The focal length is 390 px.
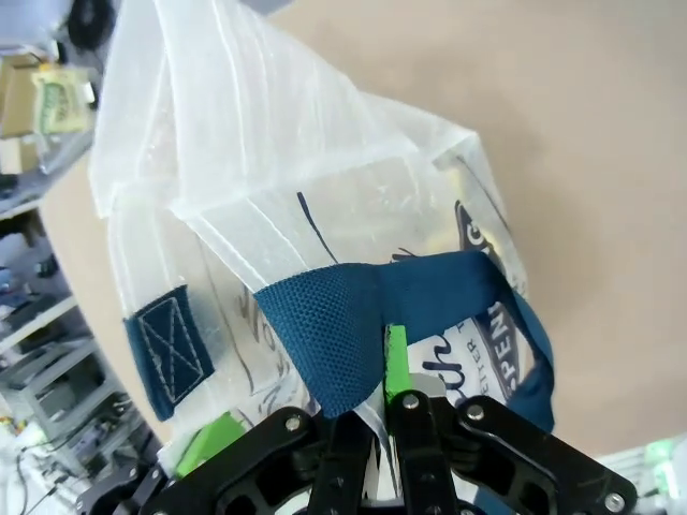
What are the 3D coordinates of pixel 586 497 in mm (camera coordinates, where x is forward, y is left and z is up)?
(63, -52, -50)

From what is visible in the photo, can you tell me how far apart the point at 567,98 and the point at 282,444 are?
1.104 ft

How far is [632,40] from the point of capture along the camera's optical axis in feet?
0.789

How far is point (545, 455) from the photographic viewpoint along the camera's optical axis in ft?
0.255

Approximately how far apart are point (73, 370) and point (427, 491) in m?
2.445

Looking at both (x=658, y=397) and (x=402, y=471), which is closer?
(x=402, y=471)

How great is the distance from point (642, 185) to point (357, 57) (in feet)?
0.941

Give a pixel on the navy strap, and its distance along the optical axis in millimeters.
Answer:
[360, 311], 106 millimeters

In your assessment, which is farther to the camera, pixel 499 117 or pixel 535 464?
pixel 499 117

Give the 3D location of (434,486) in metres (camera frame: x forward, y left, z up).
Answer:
(0.074, -0.019, -0.048)

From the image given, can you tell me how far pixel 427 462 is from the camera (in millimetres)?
82

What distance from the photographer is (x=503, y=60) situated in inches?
11.22

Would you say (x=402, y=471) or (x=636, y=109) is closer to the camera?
(x=402, y=471)

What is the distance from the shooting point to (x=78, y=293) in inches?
20.96

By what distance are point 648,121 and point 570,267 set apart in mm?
159

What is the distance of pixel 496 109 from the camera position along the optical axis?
0.300 metres

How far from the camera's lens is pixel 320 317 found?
0.311 feet

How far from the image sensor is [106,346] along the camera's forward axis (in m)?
0.546
